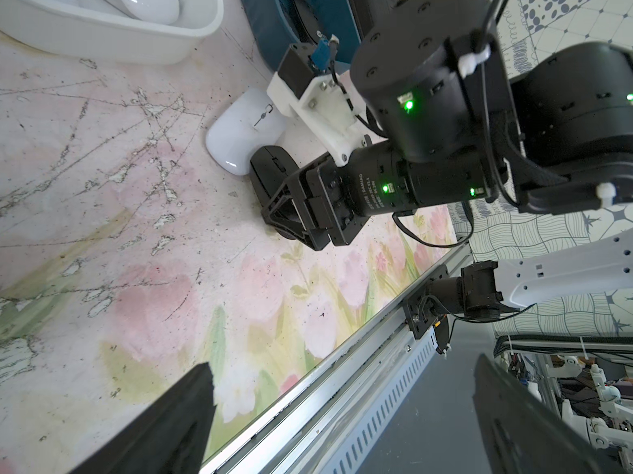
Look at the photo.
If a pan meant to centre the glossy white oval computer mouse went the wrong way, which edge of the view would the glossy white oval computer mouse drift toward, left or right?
Left.
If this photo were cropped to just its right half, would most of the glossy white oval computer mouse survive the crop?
No.
